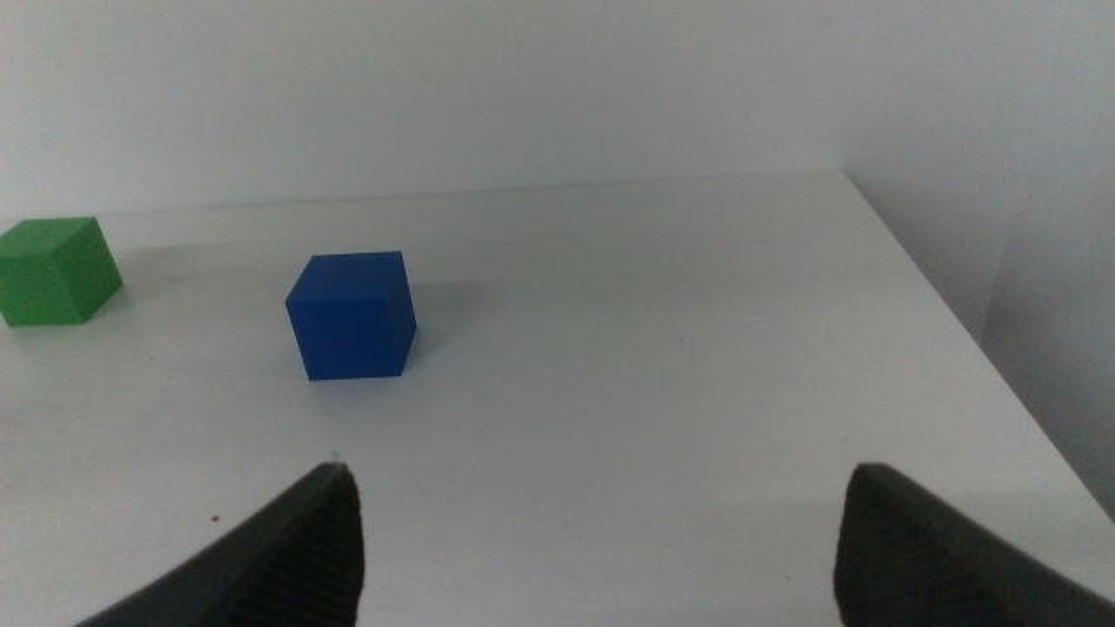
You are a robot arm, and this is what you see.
Starting your eye at the blue cube at 352,314 in the image and moving it to the green cube at 56,269, does your gaze move right or left?
(a) right
(b) left
b

Would sliding the blue cube at 352,314 a little leftward in the image bring it nearer to the green cube at 56,269?
(a) yes
(b) no
a

